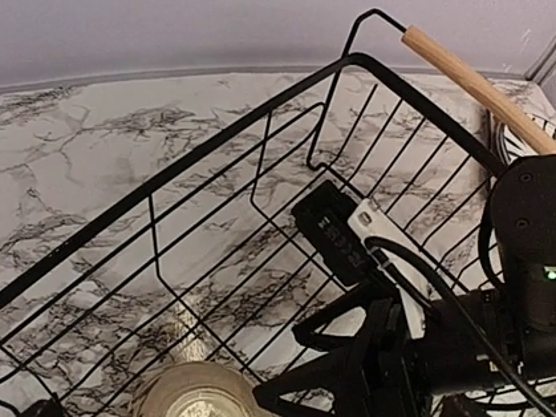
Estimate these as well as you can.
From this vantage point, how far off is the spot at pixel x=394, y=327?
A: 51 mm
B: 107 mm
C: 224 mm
C
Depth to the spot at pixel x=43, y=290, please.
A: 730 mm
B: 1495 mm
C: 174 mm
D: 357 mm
D
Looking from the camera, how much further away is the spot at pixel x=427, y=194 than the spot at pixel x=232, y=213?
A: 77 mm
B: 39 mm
A
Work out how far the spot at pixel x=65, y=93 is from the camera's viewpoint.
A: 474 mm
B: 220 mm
A
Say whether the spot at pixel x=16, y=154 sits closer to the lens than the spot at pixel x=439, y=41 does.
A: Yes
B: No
A
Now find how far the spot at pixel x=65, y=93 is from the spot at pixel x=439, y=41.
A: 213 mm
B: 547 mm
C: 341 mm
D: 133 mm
B
